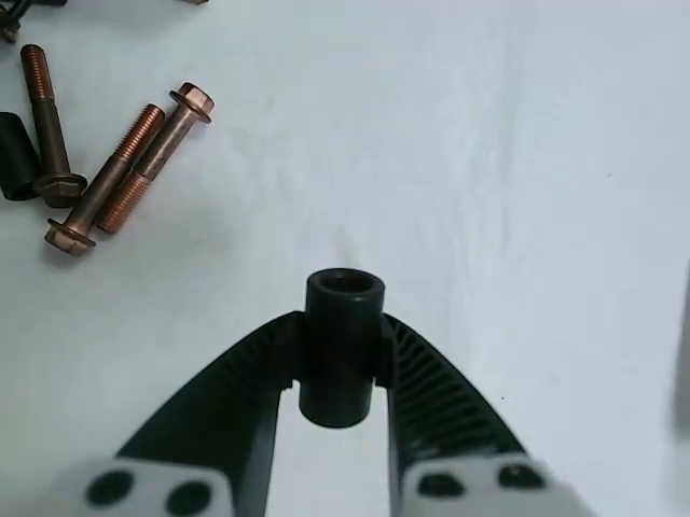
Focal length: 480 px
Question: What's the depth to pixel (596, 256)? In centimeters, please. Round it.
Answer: 23 cm

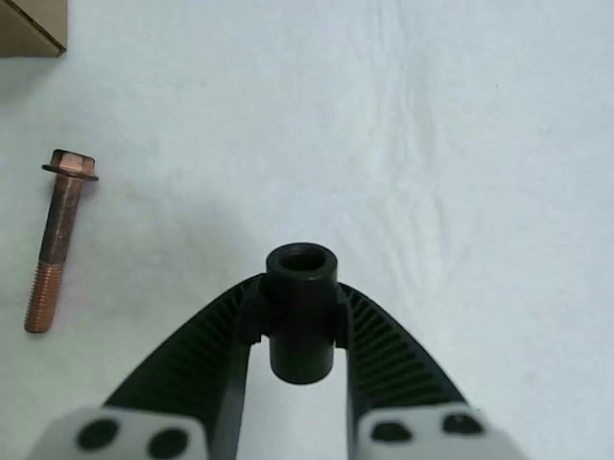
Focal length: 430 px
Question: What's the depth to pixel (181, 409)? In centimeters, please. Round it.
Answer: 8 cm

